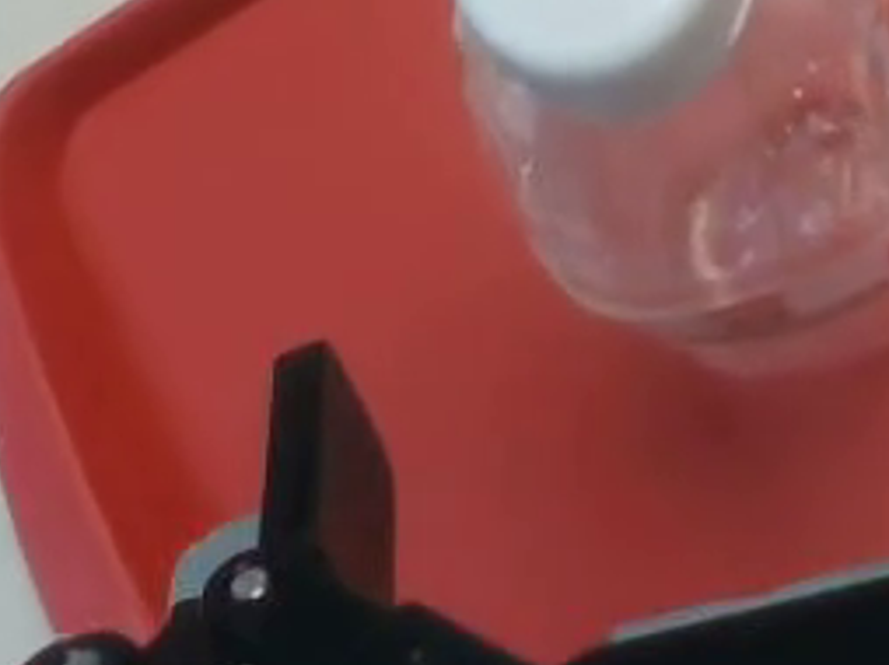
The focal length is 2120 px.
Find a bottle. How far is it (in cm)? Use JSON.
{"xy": [691, 92], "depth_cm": 24.6}
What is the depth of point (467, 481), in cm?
47.6
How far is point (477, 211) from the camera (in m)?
0.474
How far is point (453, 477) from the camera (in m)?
0.476
